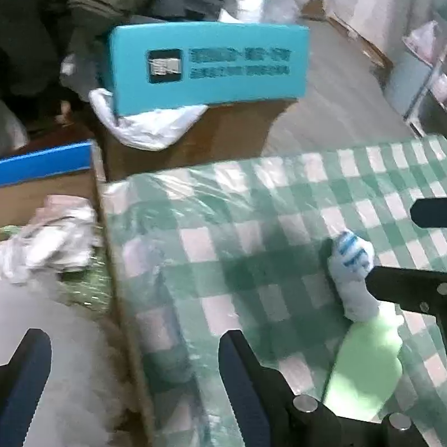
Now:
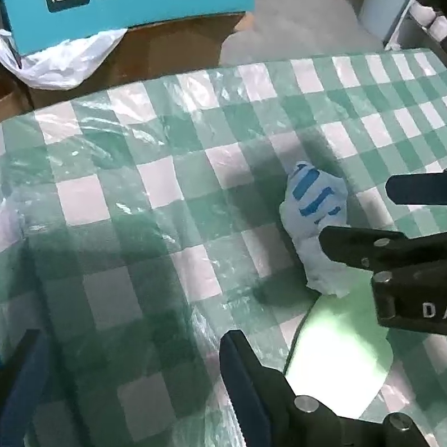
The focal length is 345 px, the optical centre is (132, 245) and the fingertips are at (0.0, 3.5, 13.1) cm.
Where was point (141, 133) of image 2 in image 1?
[236, 200]
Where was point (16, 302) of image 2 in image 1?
[150, 314]
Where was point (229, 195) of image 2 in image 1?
[294, 250]
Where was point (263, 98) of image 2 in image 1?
[318, 180]
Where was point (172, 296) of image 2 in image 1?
[259, 317]
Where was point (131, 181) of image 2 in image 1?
[231, 234]
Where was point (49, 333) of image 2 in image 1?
[178, 339]
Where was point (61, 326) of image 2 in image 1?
[187, 333]
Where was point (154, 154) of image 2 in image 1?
[246, 216]
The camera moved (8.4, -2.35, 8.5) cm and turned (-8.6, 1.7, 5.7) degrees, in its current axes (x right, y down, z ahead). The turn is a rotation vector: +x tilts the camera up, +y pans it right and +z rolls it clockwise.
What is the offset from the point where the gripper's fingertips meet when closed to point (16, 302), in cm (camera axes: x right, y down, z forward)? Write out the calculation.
Match in image 1: (150, 314)
Lens distortion: small
With the camera's turn undone = (150, 314) rotated by (8.6, -1.7, -5.7) degrees = (144, 260)
Shift in x = 144 - 16 = 128 px
Pixels from centre = 144 - 132 = 12 px
Depth = (focal length × move right - pixels from centre × move ahead) / shift = (345 × 8.4 - 12 × 8.5) / 128 = (2898 - 102) / 128 = 2796 / 128 = 21.8 cm
Right of the camera ≈ -7.8 cm
Down from the camera ≈ 3.8 cm
Offset = (right, down, depth) - fingertips = (-7.8, 3.8, 21.8) - (0.0, 3.5, 13.1) = (-7.8, 0.3, 8.7) cm
Would closing now pinch that exact spot? no
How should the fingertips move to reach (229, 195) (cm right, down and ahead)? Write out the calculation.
Match in image 1: (294, 250)
Lens distortion: too large to triangulate
Estimated depth ≈ 24.4 cm
Right of the camera ≈ 7.1 cm
Down from the camera ≈ -3.7 cm
Offset = (right, down, depth) - fingertips = (7.1, -3.7, 24.4) - (0.0, 3.5, 13.1) = (7.1, -7.2, 11.3) cm
Would closing now pinch that exact spot? no
